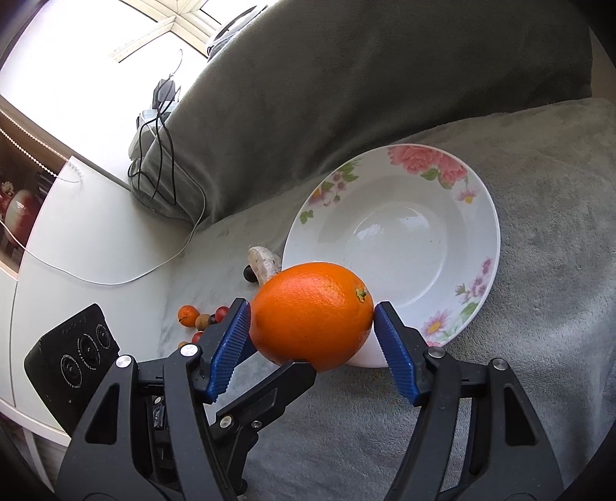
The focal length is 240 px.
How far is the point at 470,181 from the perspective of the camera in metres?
0.132

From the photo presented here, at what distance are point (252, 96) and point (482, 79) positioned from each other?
249mm

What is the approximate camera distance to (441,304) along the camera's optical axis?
0.127 meters

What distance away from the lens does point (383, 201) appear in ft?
0.660

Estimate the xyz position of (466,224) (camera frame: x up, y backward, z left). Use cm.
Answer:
(1.3, -13.5, -10.6)

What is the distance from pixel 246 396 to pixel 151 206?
1.688 feet

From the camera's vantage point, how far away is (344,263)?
8.18 inches

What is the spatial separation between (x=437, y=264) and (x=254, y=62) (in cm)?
25.0

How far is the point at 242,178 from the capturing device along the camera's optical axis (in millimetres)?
354

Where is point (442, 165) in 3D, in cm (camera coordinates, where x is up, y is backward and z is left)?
(6.0, -15.5, -10.2)

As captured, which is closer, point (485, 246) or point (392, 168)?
point (485, 246)

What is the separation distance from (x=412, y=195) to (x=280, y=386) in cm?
16.9

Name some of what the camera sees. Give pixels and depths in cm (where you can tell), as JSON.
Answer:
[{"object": "plate", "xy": [485, 216], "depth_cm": 11.8}, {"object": "white table", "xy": [96, 216]}]

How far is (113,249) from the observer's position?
1.289 feet

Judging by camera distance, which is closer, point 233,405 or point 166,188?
point 233,405

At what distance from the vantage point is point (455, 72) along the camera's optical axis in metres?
0.152

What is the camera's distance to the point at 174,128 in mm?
272

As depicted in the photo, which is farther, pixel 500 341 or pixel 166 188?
pixel 166 188
